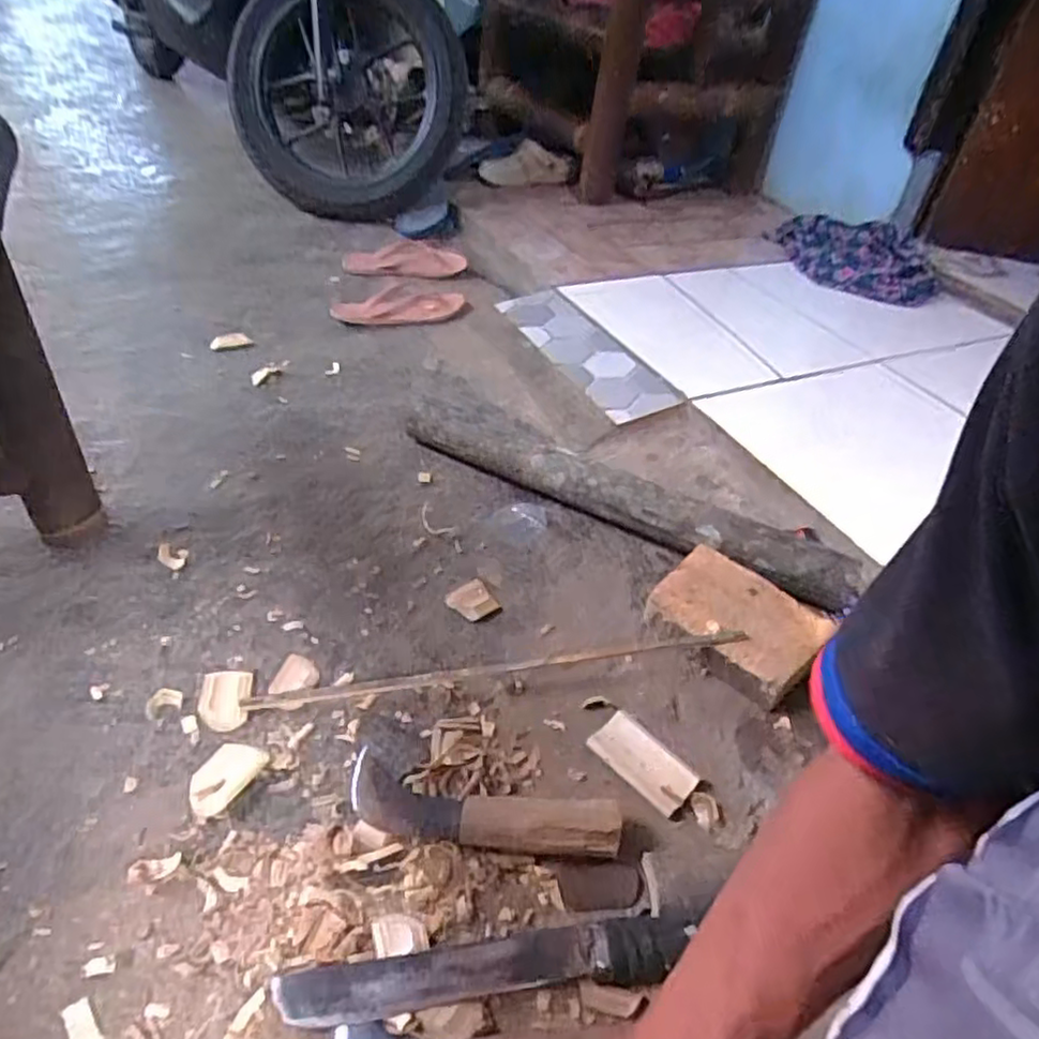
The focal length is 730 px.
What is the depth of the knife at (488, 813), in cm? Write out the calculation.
Opposite edges: (350, 780), (620, 846)
Physical size across the line of sight: about 23.0 cm
Apparent size = sqrt((620 - 350)^2 + (846 - 780)^2) = 278 px
Depth = focal length * physical size / apparent size = 730 * 23.0 / 278 = 60.4 cm
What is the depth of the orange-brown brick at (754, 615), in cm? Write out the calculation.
Opposite edges: (665, 575), (808, 673)
Physical size across the line of sight: about 18.3 cm
Apparent size = sqrt((808 - 665)^2 + (673 - 575)^2) = 173 px
Depth = focal length * physical size / apparent size = 730 * 18.3 / 173 = 77.2 cm
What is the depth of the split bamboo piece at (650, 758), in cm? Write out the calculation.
Opposite edges: (602, 725), (687, 800)
Physical size across the line of sight: about 10.1 cm
Apparent size = sqrt((687 - 602)^2 + (800 - 725)^2) = 113 px
Depth = focal length * physical size / apparent size = 730 * 10.1 / 113 = 65.2 cm
